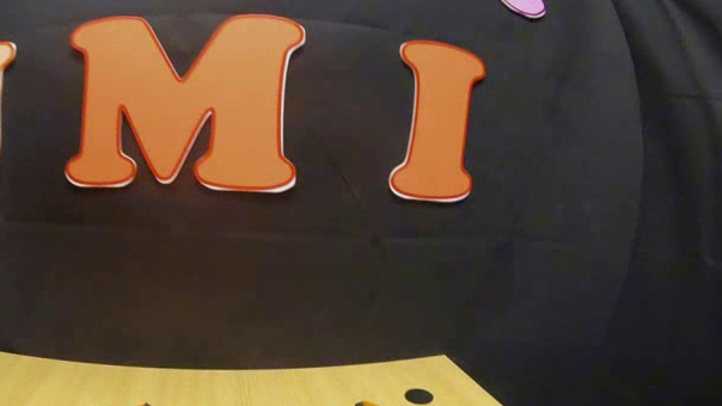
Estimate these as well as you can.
The wooden table at <246, 388> is how far from the camera (cm)? -> Roughly 54.1 centimeters.
How far would I have to move to get from the wooden table at <246, 388> to point <368, 333> in a straight line (cm)? -> It's about 24.4 centimeters.
What is the true 3D distance from point <173, 23> to point <566, 248> (cm)? -> Estimated: 87.2 centimeters.
